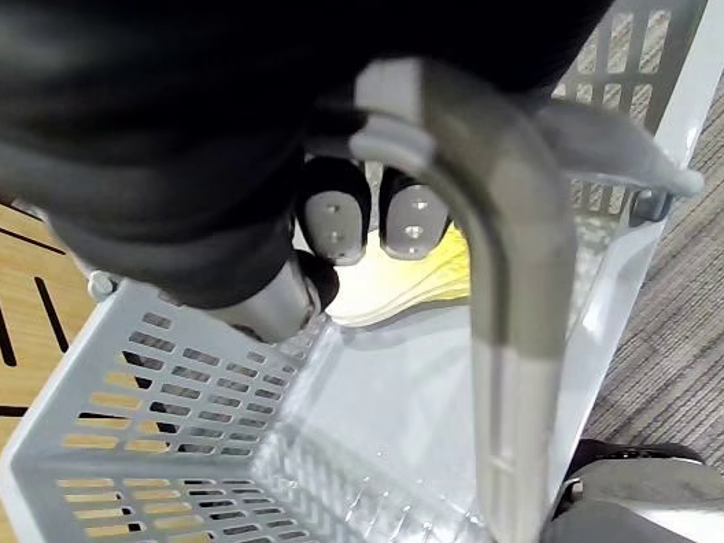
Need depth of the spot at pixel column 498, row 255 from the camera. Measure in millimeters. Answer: Estimated at 63 millimeters.
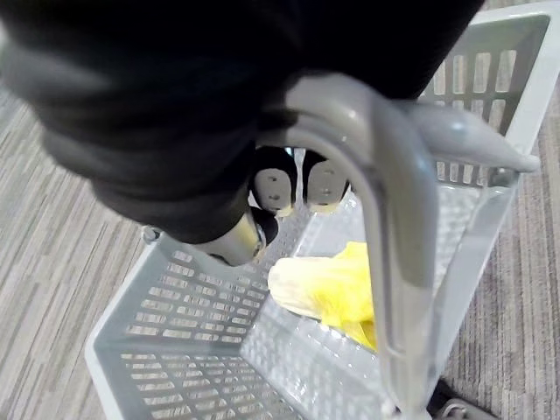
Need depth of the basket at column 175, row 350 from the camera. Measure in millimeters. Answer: Estimated at 324 millimeters.
